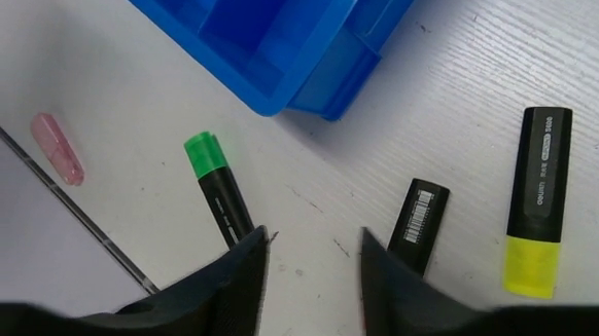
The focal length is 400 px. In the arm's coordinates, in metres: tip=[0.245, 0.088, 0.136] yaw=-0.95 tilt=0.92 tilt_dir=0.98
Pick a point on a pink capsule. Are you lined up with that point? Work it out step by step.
Pink capsule: pixel (46, 133)
Spot straight below the gripper: (397, 210)
Offset right in the image ≈ -0.364 m
Offset up in the image ≈ 0.062 m
Image right, in the arm's axes = (cos(yaw), sin(yaw)) = (cos(-0.95), sin(-0.95)) = (0.582, -0.813)
Image up, in the arm's axes = (-sin(yaw), cos(yaw)) = (0.813, 0.582)
Move = offset right * image right + offset up * image up = -0.364 * (0.582, -0.813) + 0.062 * (0.813, 0.582) = (-0.161, 0.332) m
New position = tip + move = (0.245, 0.088) + (-0.161, 0.332) = (0.084, 0.420) m
Distance to move = sqrt((-0.161)^2 + 0.332^2) = 0.369 m
Lined up (within 0.02 m)? 0.369 >= 0.02, so no
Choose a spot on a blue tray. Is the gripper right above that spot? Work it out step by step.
Blue tray: pixel (289, 20)
Spot straight below the gripper: (397, 210)
Offset right in the image ≈ -0.079 m
Offset up in the image ≈ 0.132 m
Image right, in the arm's axes = (cos(yaw), sin(yaw)) = (cos(-0.95), sin(-0.95)) = (0.582, -0.813)
Image up, in the arm's axes = (-sin(yaw), cos(yaw)) = (0.813, 0.582)
Move = offset right * image right + offset up * image up = -0.079 * (0.582, -0.813) + 0.132 * (0.813, 0.582) = (0.061, 0.141) m
New position = tip + move = (0.245, 0.088) + (0.061, 0.141) = (0.306, 0.229) m
Distance to move = sqrt(0.061^2 + 0.141^2) = 0.154 m
Lined up (within 0.02 m)? 0.154 >= 0.02, so no
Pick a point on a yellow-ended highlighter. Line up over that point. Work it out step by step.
Yellow-ended highlighter: pixel (542, 158)
Spot straight below the gripper: (397, 210)
Offset right in the image ≈ 0.082 m
Offset up in the image ≈ 0.032 m
Image right, in the arm's axes = (cos(yaw), sin(yaw)) = (cos(-0.95), sin(-0.95)) = (0.582, -0.813)
Image up, in the arm's axes = (-sin(yaw), cos(yaw)) = (0.813, 0.582)
Move = offset right * image right + offset up * image up = 0.082 * (0.582, -0.813) + 0.032 * (0.813, 0.582) = (0.074, -0.048) m
New position = tip + move = (0.245, 0.088) + (0.074, -0.048) = (0.319, 0.040) m
Distance to move = sqrt(0.074^2 + (-0.048)^2) = 0.088 m
Lined up to begin with (within 0.02 m)? 0.088 >= 0.02, so no
